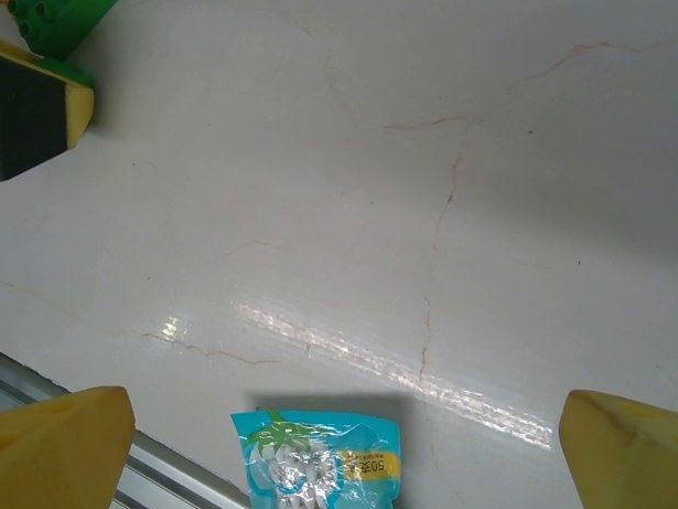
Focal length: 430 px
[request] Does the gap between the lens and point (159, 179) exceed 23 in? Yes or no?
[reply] No
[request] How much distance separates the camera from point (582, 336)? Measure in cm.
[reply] 18.0 cm
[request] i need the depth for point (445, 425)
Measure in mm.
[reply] 205 mm
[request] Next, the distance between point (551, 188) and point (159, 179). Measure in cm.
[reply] 20.5 cm
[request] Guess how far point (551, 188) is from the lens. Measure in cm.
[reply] 17.9 cm
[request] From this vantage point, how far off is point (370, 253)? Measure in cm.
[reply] 20.9 cm
